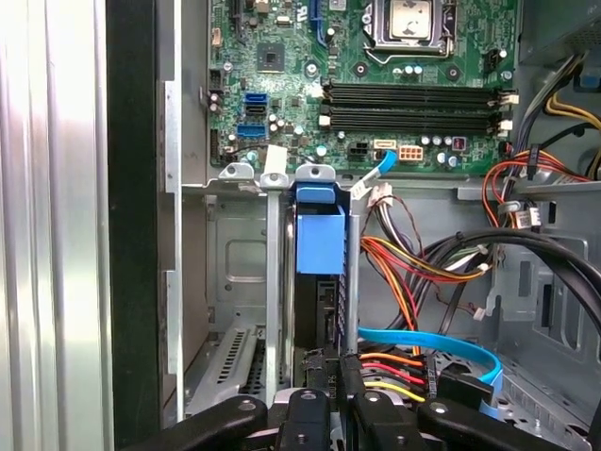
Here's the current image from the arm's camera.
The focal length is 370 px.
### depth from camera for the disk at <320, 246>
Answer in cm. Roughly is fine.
Approx. 17 cm

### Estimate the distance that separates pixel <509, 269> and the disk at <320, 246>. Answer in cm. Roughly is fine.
Approx. 18 cm

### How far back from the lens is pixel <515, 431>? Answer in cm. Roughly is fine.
Approx. 9 cm

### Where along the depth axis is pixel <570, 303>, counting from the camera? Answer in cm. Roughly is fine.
Approx. 25 cm

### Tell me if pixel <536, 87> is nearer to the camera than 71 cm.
Yep

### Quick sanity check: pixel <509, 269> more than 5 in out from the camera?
Yep

